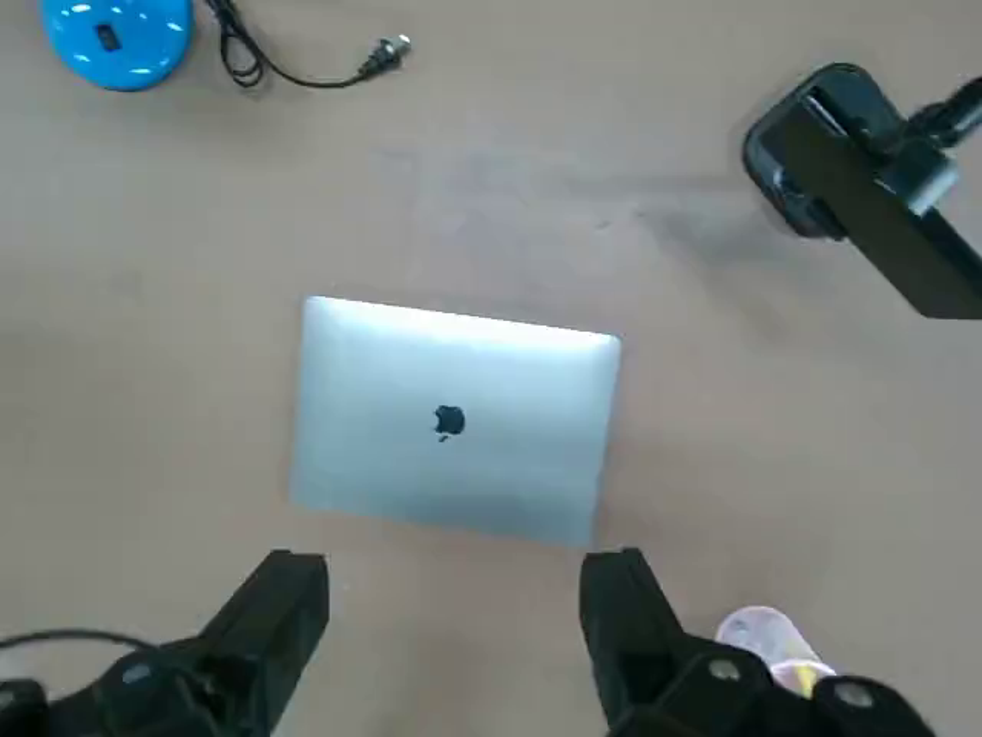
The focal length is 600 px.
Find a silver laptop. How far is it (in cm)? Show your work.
Pixel: (451, 421)
Opposite edges: (296, 398), (606, 442)
Span in pixels = sqrt((606 - 296)^2 + (442 - 398)^2) = 313 px
Actual span: about 30.7 cm
Depth = focal length * actual span / span in pixels = 600 * 30.7 / 313 = 58.8 cm
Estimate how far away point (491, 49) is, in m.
0.539
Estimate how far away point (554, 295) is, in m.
0.566
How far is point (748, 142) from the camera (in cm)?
52.6
